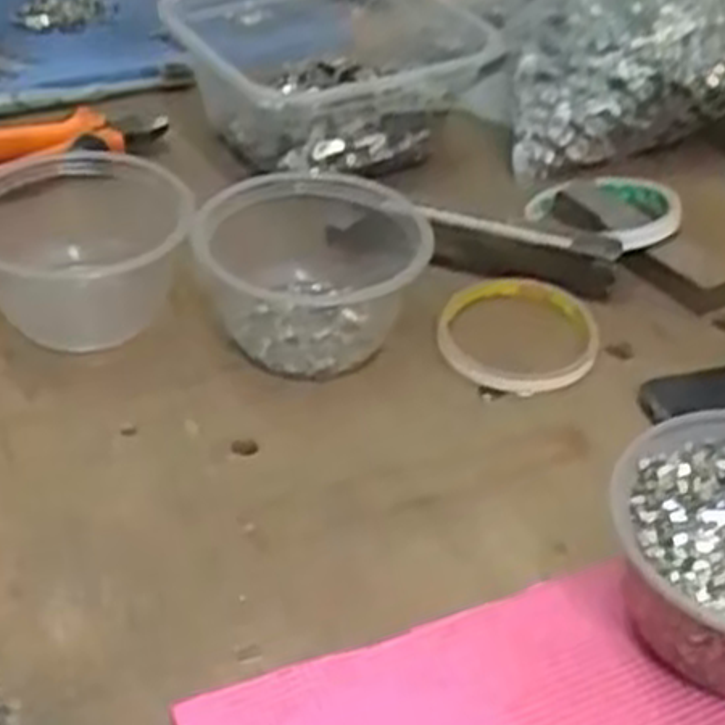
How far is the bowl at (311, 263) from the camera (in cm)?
63.6
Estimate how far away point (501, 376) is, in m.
0.627
